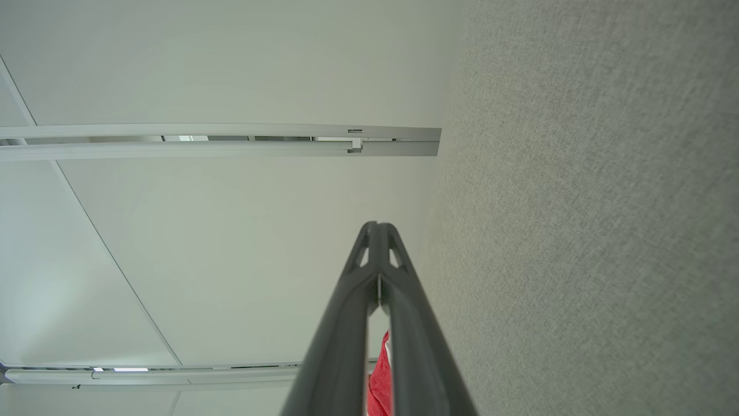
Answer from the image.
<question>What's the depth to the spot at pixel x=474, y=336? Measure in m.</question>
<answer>0.282 m.</answer>
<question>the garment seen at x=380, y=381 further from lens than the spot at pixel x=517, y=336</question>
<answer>yep</answer>
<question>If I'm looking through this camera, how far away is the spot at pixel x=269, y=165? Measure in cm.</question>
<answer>63.0 cm.</answer>
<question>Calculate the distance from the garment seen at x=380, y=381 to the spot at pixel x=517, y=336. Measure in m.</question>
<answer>I get 0.418 m.</answer>
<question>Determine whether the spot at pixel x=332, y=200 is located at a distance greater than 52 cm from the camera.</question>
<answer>yep</answer>
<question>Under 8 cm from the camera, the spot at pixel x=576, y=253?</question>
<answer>nope</answer>
